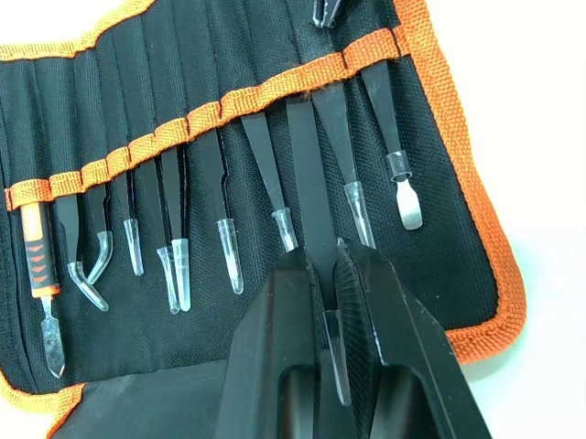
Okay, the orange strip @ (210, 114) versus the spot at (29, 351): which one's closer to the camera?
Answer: The orange strip @ (210, 114).
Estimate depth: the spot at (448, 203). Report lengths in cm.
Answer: About 11 cm.
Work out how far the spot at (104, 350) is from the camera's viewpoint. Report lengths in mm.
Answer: About 156 mm.
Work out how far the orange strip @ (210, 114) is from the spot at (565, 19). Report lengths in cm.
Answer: About 11 cm.
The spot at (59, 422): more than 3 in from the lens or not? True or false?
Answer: True.
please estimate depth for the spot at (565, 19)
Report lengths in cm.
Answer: About 10 cm.
